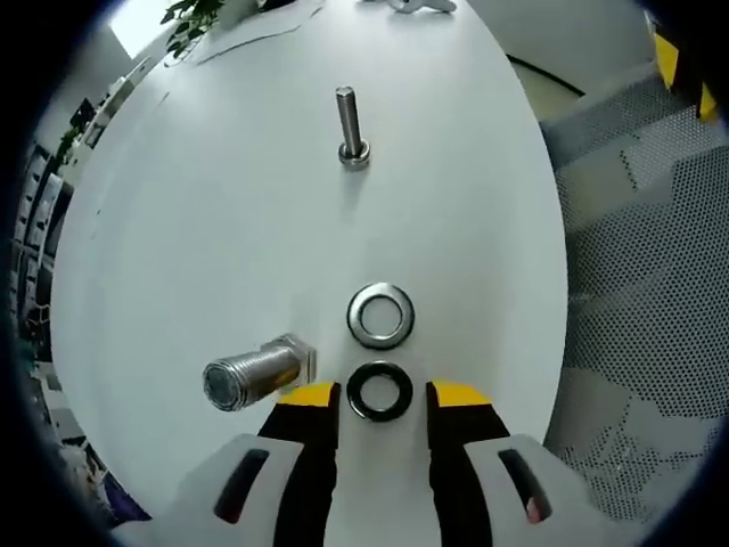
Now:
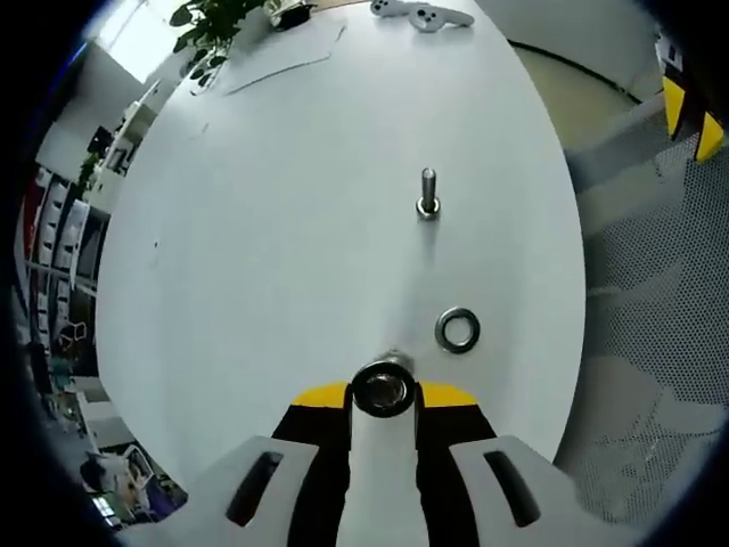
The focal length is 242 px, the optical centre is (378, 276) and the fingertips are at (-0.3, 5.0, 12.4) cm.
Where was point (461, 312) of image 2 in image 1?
[387, 293]
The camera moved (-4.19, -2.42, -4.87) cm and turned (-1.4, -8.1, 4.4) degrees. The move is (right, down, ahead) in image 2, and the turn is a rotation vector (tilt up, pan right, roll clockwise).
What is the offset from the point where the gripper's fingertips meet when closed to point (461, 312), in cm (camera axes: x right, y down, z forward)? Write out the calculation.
In image 1: (387, 293)
Lens distortion: too large to triangulate
Estimated depth ≈ 18.7 cm
Right of the camera ≈ 6.8 cm
Down from the camera ≈ 3.0 cm
From the fingertips = (right, down, depth) − fingertips = (6.8, 3.0, 18.7) − (-0.3, 5.0, 12.4) = (7.1, -2.0, 6.3) cm
Between the fingers? no
